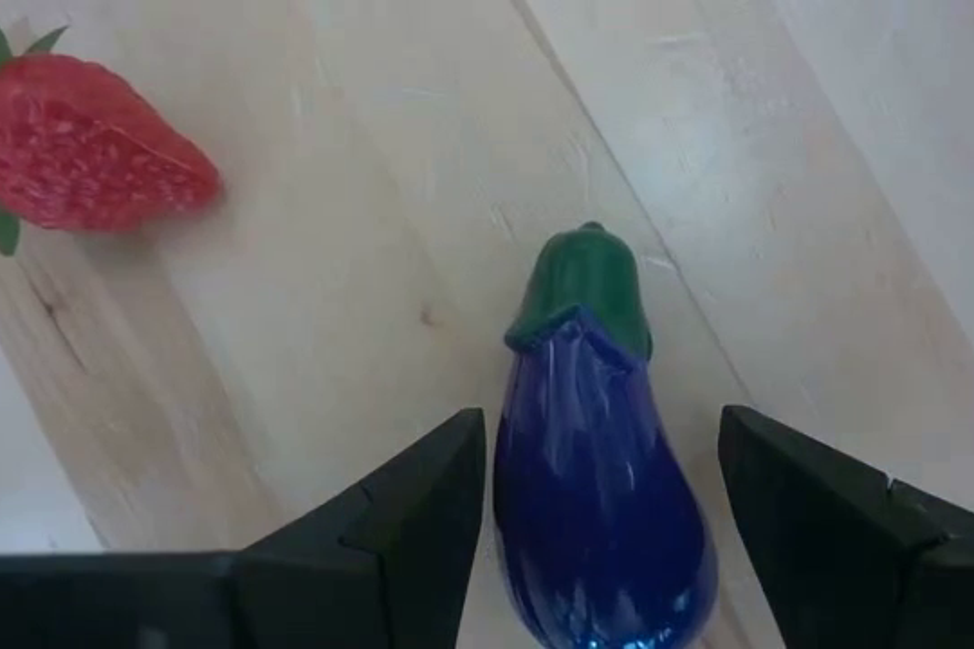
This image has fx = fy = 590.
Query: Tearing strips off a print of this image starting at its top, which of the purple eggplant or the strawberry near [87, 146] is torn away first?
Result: The strawberry.
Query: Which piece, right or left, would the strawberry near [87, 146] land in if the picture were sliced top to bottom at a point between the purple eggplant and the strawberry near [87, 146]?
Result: Left.
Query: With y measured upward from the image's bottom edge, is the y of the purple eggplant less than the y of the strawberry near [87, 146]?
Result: Yes.
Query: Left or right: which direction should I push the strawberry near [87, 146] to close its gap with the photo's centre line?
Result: Right.
